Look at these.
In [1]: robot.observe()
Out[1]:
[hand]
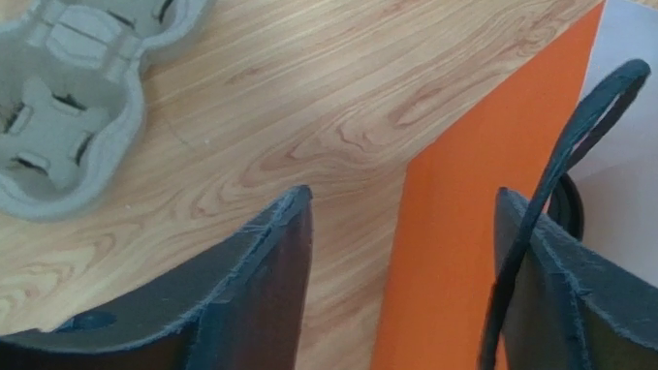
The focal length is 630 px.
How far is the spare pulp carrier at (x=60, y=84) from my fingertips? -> 0.320 meters
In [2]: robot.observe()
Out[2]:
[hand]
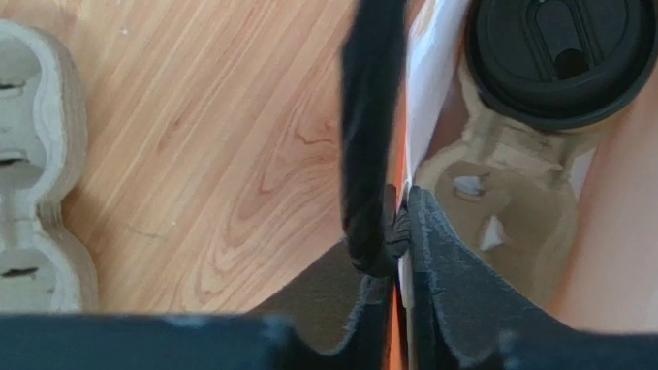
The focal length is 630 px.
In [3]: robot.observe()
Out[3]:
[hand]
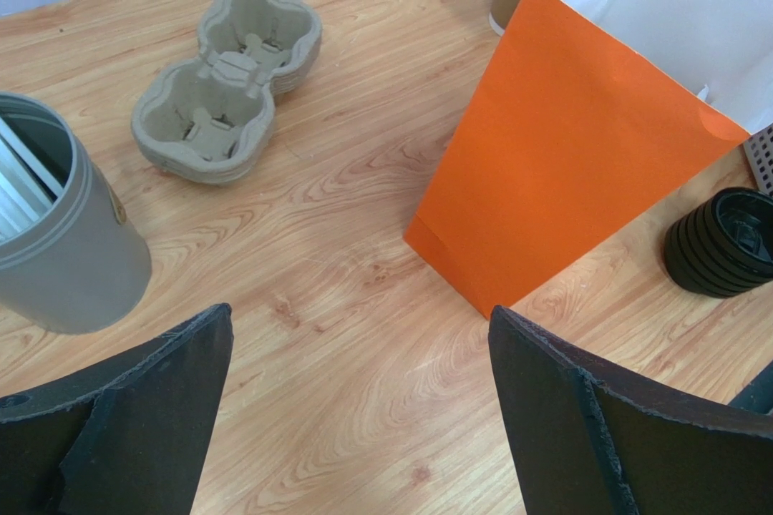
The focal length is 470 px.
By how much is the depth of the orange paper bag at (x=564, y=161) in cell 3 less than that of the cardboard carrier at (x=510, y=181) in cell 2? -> 0.113 meters
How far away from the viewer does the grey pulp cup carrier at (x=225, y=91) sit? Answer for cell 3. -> 0.410 meters
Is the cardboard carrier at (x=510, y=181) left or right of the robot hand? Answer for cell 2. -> Right
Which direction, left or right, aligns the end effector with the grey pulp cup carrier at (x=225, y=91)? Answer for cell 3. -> Left
